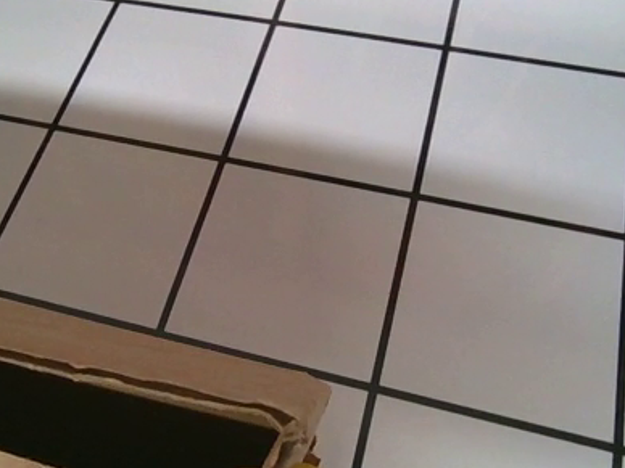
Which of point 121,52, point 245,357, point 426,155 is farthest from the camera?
point 121,52

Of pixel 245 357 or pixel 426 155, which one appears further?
pixel 426 155

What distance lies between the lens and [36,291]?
296 mm

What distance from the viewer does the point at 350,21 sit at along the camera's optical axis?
0.379 m

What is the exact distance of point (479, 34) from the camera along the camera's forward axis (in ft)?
1.222

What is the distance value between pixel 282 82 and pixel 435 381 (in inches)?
7.17

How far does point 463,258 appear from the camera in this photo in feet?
0.998

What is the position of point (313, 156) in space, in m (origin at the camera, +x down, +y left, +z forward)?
(-0.039, 0.000, 0.333)

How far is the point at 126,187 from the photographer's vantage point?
32.5 cm

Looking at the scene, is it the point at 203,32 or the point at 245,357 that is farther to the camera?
the point at 203,32

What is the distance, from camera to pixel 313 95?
1.157 feet

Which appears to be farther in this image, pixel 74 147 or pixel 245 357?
pixel 74 147

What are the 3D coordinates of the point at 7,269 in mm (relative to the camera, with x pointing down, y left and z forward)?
(17, 151, 302)

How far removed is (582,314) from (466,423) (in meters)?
0.074

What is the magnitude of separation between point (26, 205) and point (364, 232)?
0.572ft

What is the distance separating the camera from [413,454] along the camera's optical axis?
0.854 ft

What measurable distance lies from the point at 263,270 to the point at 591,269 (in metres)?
0.151

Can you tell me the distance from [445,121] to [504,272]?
90 millimetres

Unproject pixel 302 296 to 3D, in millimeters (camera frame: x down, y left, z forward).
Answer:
(29, 5, 295)

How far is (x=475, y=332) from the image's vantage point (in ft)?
0.939

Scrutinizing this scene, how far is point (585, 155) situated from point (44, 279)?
275mm

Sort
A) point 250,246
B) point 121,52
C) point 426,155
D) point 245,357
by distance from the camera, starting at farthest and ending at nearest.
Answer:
point 121,52 → point 426,155 → point 250,246 → point 245,357

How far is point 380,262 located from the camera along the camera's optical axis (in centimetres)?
30.3
